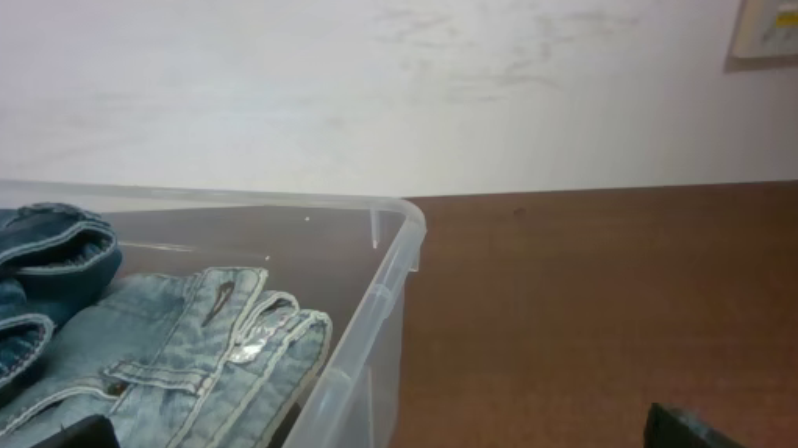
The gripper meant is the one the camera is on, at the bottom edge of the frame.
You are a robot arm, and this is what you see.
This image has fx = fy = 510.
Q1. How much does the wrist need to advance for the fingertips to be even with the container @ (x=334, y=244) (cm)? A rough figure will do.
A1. 24 cm

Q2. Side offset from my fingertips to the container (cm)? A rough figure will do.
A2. left: 2 cm

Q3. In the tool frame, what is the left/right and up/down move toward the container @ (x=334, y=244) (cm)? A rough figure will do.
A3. left: 2 cm / down: 6 cm

